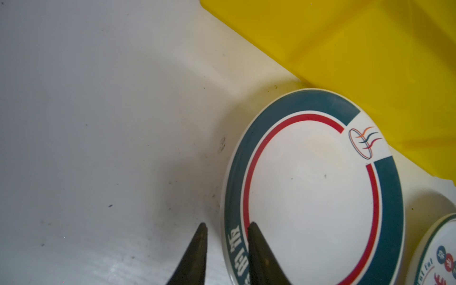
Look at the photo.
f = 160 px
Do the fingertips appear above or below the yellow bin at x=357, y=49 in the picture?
below
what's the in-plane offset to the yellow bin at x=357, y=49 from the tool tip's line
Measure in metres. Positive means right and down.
0.089, -0.090
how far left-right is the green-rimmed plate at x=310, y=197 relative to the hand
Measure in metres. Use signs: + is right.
0.074
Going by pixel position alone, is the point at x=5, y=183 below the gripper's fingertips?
no
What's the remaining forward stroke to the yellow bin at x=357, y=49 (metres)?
0.058
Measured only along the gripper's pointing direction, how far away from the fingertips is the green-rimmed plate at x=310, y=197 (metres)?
0.041
